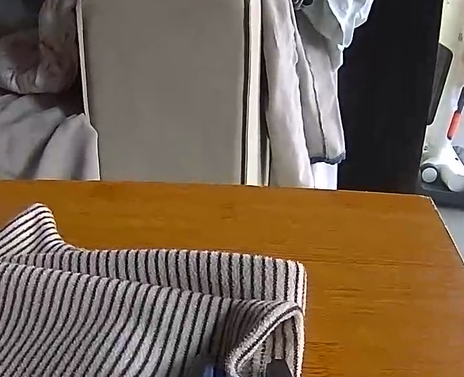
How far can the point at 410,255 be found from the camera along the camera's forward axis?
0.887 feet

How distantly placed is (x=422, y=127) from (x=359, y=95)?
205mm

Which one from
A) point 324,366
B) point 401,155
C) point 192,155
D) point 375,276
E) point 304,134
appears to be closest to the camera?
point 324,366

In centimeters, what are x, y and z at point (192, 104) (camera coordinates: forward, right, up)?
(68.0, -5.2, 11.4)

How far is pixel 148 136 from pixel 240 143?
12.9 cm

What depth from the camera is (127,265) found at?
6.89 inches

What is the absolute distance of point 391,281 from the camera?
24.8 cm

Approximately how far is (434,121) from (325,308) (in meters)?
1.38

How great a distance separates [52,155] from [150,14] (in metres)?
0.25

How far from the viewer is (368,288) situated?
0.797 ft

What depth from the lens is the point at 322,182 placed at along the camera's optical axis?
1069 millimetres

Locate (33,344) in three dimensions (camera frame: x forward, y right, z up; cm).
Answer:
(14.3, -6.2, -4.7)

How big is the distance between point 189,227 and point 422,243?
137 millimetres

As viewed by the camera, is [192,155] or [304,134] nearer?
[192,155]

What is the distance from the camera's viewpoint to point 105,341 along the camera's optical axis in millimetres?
147

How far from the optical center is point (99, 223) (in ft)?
0.98

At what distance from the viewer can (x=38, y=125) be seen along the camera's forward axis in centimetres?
73.2

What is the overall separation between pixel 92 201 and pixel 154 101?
1.253ft

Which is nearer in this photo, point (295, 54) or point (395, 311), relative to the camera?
point (395, 311)

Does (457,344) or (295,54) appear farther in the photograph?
(295,54)

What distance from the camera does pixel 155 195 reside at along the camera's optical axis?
0.33 meters

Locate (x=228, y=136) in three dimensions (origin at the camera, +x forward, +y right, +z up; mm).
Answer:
(695, -5, 72)

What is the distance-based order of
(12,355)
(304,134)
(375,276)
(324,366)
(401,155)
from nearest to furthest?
(12,355) < (324,366) < (375,276) < (304,134) < (401,155)
